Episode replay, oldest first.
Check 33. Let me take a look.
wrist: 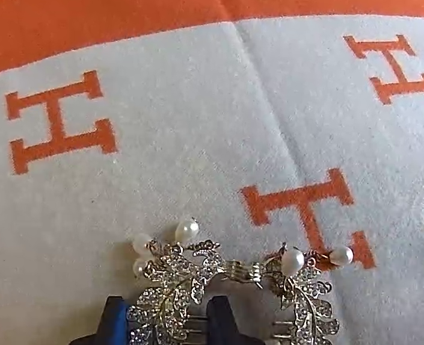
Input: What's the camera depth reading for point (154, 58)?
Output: ~6.5 inches
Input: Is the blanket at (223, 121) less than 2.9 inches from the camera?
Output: No
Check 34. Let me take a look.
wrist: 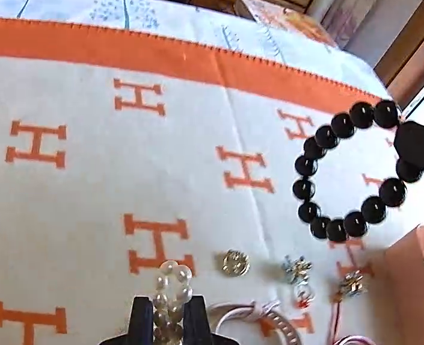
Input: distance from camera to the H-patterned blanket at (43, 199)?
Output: ~9.3 inches
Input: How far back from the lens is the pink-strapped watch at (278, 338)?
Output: ~9.3 inches
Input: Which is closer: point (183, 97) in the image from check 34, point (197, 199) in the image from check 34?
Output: Point (197, 199) in the image from check 34
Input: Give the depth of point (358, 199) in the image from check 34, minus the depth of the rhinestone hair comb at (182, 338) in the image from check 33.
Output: 9.5 inches
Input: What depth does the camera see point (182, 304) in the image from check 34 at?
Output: ~5.1 inches
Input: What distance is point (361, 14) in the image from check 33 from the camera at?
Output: ~7.6 inches
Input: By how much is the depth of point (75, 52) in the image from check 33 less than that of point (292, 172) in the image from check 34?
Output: 7.0 inches
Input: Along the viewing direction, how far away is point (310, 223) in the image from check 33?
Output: ~5.7 inches
